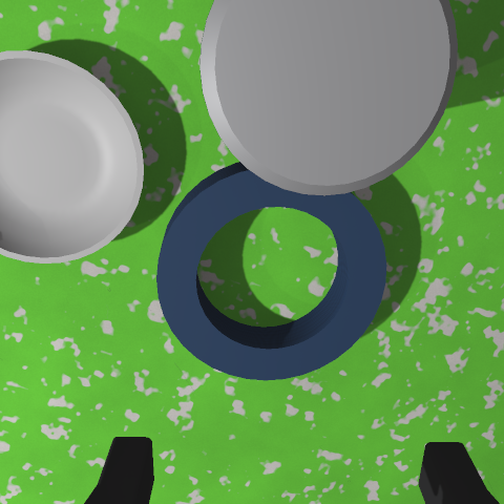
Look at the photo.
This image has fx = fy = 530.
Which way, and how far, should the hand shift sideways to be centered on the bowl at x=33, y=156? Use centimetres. Best guess: 11 centimetres left.
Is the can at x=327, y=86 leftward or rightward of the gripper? Right, as far as I can tell.
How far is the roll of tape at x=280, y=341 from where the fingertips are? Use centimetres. Roughly 16 centimetres.
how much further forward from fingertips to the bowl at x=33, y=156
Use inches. I'd say 6 inches.
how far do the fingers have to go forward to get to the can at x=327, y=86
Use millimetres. Estimated 64 millimetres.
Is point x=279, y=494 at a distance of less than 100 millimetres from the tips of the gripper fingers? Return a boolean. False
